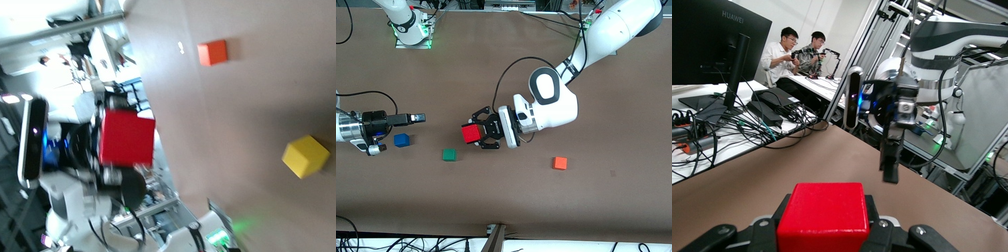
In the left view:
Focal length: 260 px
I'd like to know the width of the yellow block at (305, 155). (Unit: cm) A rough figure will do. Close to 8 centimetres.
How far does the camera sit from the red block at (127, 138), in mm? I'd estimate 259 millimetres.
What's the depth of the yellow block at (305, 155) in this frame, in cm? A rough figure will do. I'd say 45 centimetres.
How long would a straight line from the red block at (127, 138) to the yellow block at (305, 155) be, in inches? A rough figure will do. About 13 inches, straight-line.
